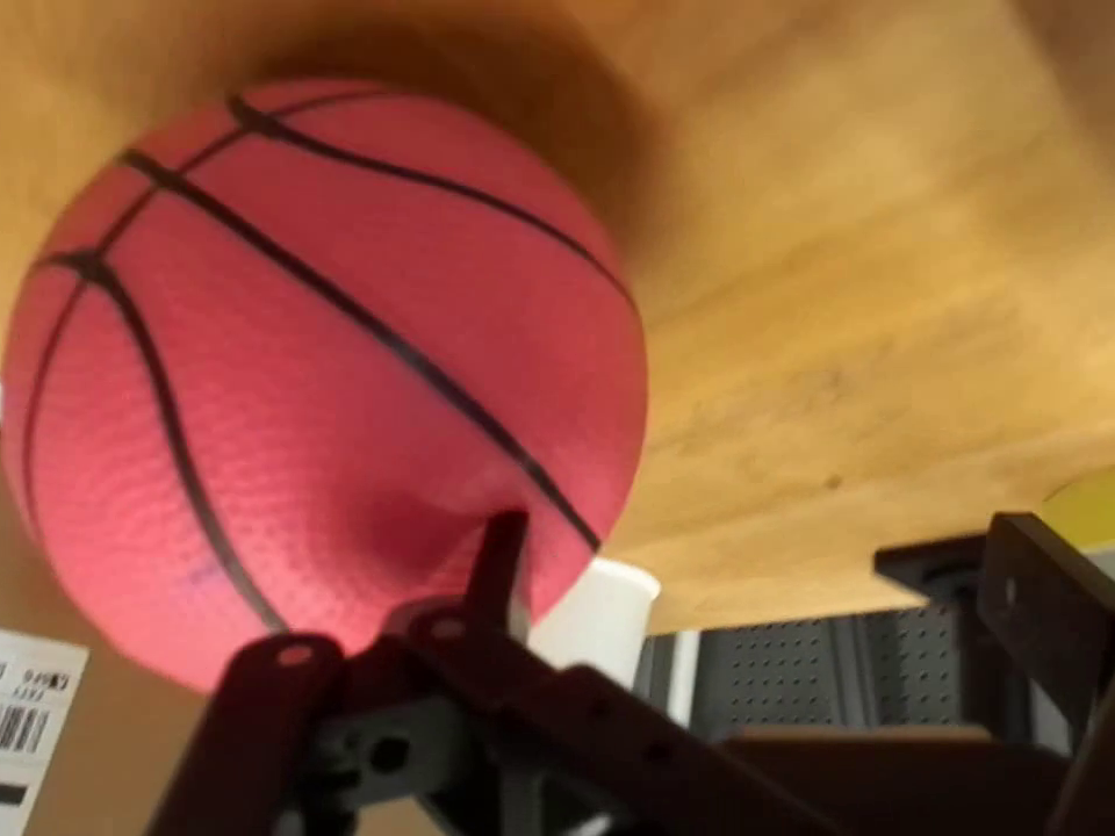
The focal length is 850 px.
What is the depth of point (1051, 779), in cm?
8.9
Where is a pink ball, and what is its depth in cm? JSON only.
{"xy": [329, 348], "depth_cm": 13.2}
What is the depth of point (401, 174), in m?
0.141
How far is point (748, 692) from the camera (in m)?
1.136
